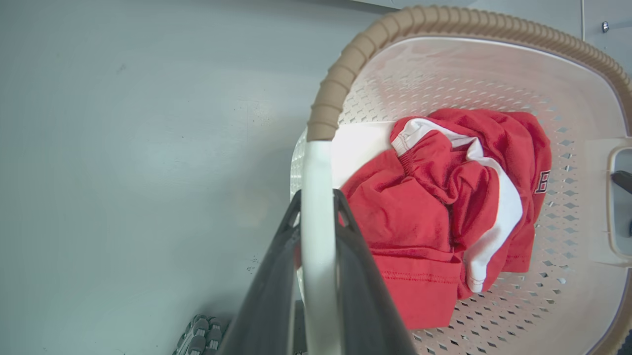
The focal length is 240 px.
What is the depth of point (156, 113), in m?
0.348
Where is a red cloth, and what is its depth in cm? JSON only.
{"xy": [466, 165], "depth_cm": 19.8}
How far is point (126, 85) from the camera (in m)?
0.333
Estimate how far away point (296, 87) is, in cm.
41.0
